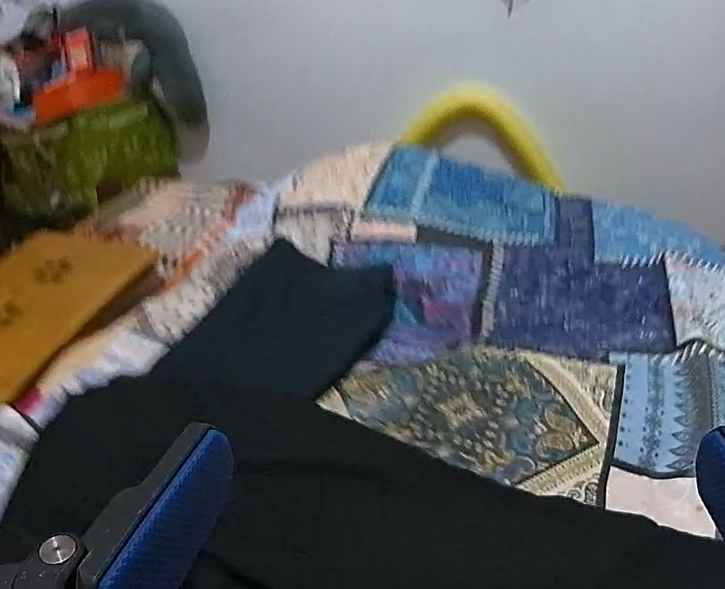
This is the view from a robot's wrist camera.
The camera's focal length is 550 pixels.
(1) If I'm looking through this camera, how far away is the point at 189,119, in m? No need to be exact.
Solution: 1.64
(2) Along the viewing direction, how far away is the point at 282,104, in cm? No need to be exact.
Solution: 159
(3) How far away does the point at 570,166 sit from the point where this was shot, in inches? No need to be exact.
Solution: 55
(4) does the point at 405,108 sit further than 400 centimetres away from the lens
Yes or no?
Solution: No.
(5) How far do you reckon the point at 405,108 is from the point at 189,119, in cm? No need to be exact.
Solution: 69
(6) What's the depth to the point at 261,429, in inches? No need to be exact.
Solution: 15
